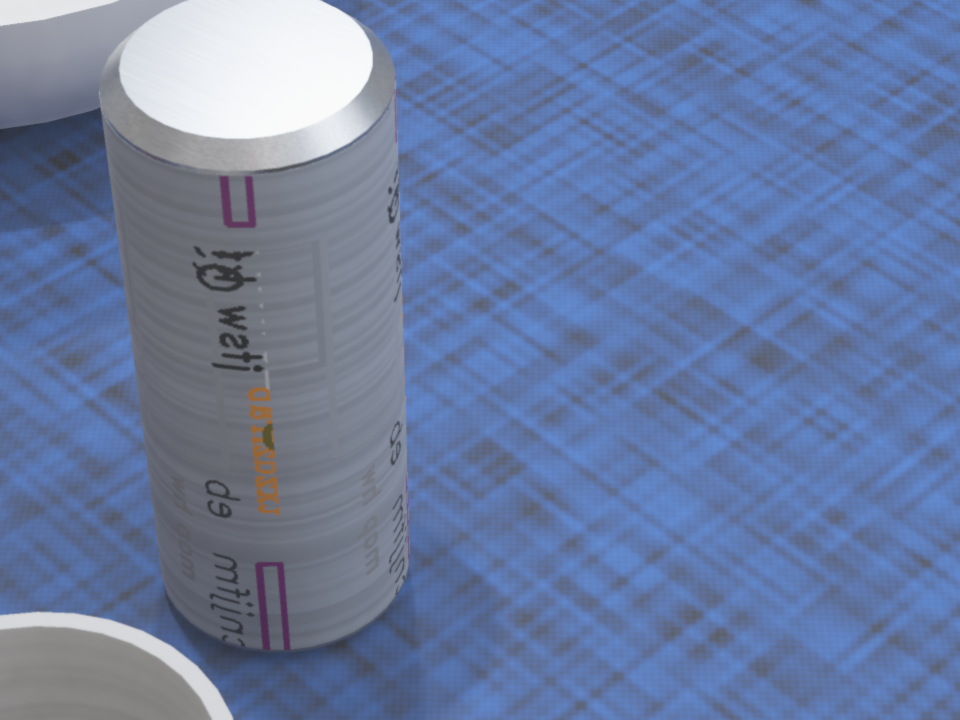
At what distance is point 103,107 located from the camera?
17.15 inches

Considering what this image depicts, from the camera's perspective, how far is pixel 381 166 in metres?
0.441

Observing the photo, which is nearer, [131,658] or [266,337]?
[131,658]

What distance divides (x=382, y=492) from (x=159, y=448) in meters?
0.045

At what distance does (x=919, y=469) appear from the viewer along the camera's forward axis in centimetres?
55.3

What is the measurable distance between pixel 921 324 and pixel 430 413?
12.1 centimetres

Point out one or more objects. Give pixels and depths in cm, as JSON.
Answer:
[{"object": "can", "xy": [265, 312], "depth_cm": 44.4}]

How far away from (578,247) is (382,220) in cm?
16.6

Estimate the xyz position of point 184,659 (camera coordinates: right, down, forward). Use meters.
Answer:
(-0.048, 0.048, 0.398)

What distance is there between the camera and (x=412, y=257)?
60.7cm

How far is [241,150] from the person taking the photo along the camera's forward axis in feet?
1.387

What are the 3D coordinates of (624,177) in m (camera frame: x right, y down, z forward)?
(0.037, -0.047, 0.630)

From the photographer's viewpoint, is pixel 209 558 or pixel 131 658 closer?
pixel 131 658

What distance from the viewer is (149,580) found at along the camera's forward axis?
528 millimetres

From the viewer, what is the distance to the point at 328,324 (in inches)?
17.78

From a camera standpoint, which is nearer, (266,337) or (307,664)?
(266,337)

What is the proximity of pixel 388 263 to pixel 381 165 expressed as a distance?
24 millimetres

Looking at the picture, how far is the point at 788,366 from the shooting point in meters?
0.578
